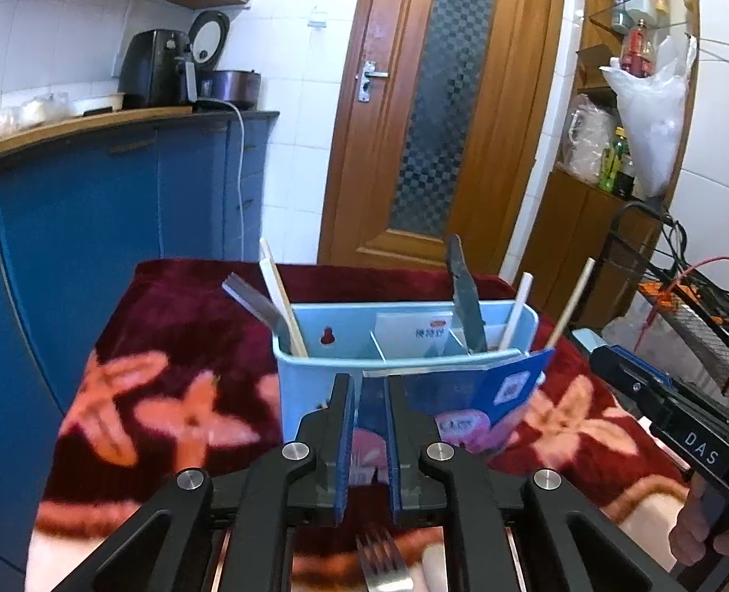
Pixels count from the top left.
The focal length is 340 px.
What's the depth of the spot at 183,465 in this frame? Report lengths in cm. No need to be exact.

22 cm

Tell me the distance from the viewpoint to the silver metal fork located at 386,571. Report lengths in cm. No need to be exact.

15 cm

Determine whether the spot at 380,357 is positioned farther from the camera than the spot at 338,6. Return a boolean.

false

